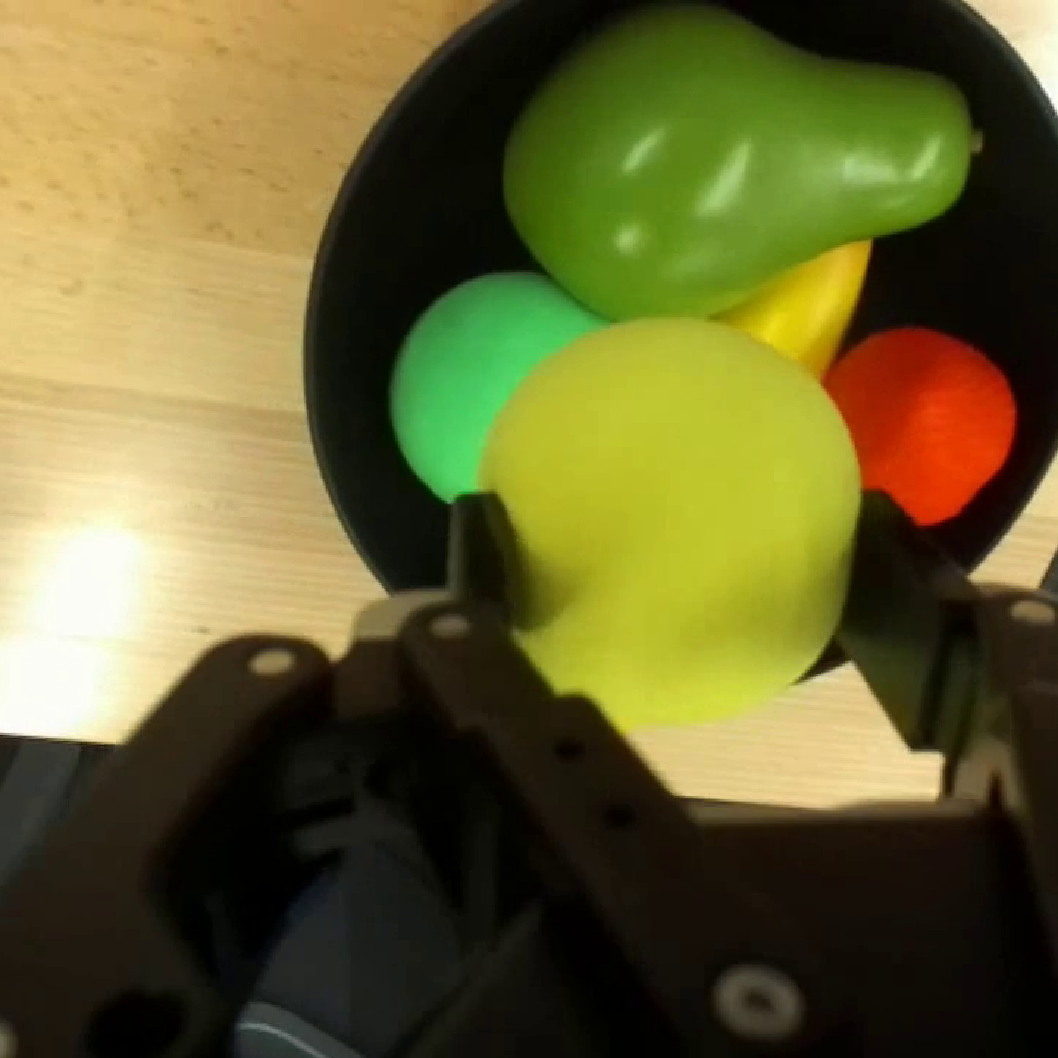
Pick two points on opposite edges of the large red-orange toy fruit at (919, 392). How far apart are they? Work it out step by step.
Physical size ≈ 4.6 cm
Endpoints: (896, 329), (963, 508)
Apparent size = √((963 − 896)² + (508 − 329)²) = 191 px
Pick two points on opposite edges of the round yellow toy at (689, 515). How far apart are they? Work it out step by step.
Physical size ≈ 5.0 cm
Endpoints: (519, 558), (857, 474)
Apparent size = √((857 − 519)² + (558 − 474)²) = 348 px
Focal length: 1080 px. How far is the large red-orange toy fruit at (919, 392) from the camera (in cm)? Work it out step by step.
Depth = focal length × physical size / apparent size = 1080 × 4.6 / 191 = 26.0 cm
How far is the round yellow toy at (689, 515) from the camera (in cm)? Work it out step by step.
Depth = focal length × physical size / apparent size = 1080 × 5.0 / 348 = 15.5 cm
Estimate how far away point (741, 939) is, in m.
0.07
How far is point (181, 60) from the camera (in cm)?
25.4
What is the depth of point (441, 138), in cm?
23.6
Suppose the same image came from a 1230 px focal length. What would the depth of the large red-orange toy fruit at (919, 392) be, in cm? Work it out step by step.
Depth = focal length × physical size / apparent size = 1230 × 4.6 / 191 = 29.6 cm
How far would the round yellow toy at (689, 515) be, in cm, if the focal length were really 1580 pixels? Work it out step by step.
Depth = focal length × physical size / apparent size = 1580 × 5.0 / 348 = 22.7 cm
